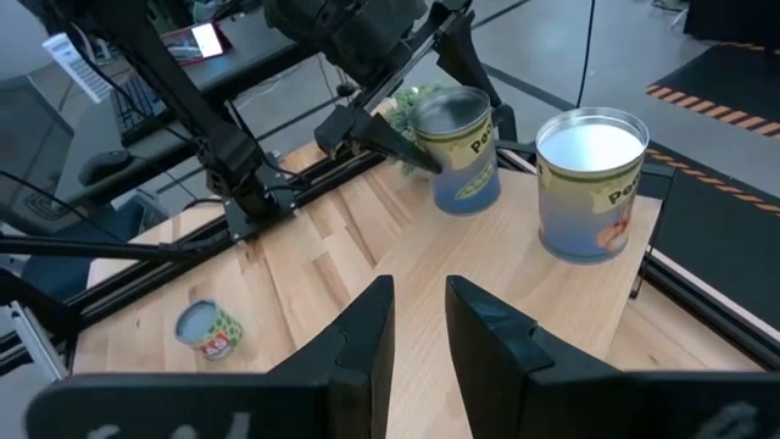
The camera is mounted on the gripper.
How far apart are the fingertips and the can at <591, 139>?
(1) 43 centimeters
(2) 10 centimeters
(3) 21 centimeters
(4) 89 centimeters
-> (3)
